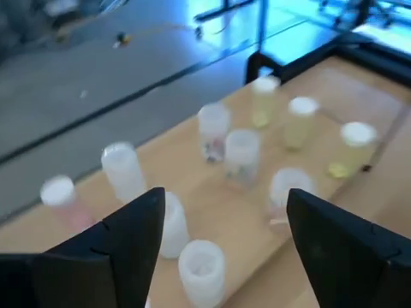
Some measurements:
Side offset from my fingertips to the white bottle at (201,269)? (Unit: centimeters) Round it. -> Should be 1 centimeter to the left.
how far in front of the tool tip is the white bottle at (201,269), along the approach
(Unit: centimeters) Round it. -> It's 6 centimeters.
